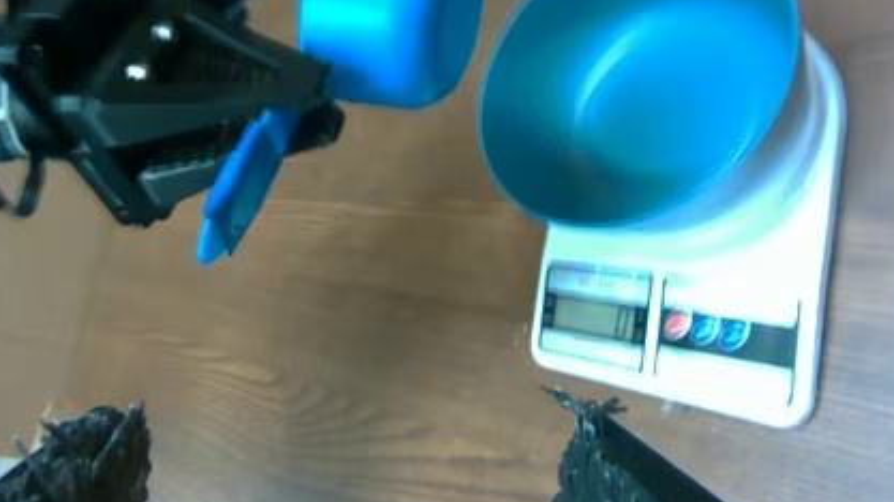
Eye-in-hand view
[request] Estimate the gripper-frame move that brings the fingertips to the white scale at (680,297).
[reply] 167 millimeters to the right; 134 millimeters down; 241 millimeters forward
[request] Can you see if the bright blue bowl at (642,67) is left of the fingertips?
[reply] nope
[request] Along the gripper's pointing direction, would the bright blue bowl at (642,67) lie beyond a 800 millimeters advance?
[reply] nope
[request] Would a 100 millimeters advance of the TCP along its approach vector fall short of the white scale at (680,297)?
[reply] yep
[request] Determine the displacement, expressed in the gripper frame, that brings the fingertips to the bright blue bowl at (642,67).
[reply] 163 millimeters to the right; 33 millimeters down; 332 millimeters forward
